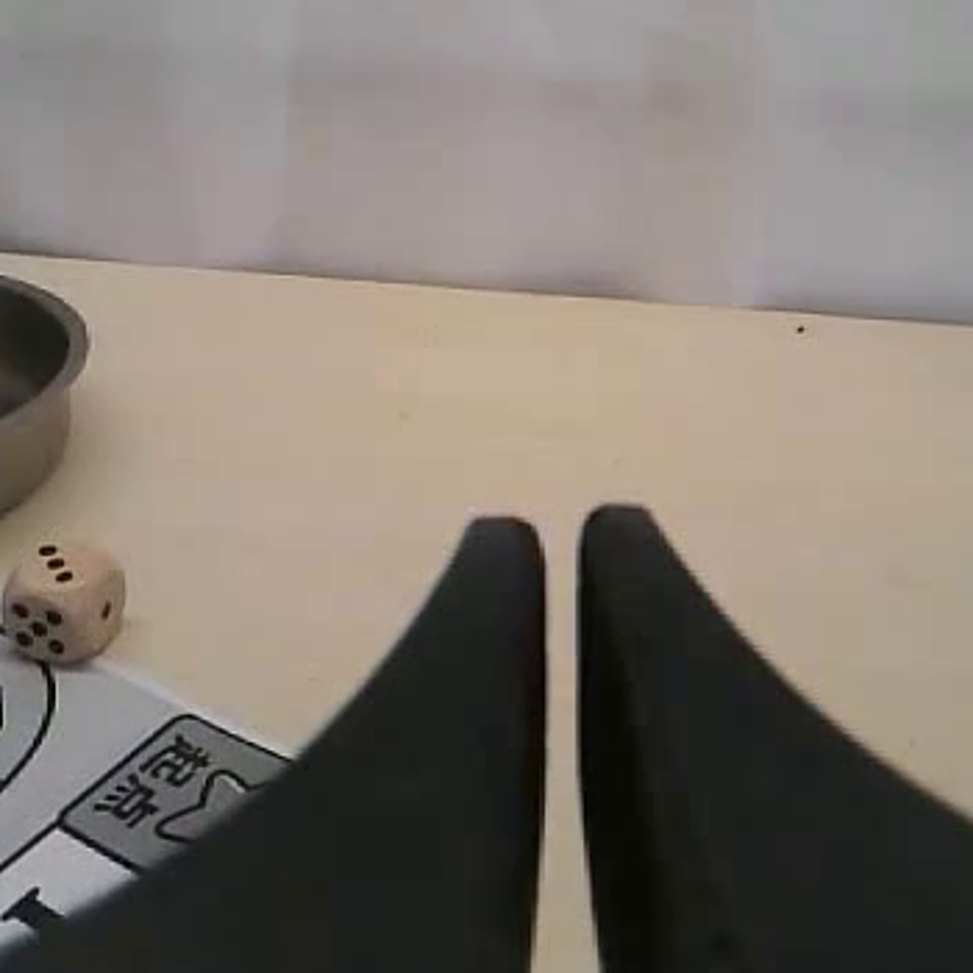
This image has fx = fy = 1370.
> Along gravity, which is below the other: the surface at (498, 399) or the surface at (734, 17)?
surface at (498, 399)
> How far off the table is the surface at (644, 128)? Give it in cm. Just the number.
9.4
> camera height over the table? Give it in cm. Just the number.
29.4
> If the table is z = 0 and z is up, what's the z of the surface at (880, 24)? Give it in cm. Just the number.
15.4
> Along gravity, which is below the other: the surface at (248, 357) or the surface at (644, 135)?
surface at (248, 357)
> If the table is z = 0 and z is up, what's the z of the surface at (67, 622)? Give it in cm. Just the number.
1.9
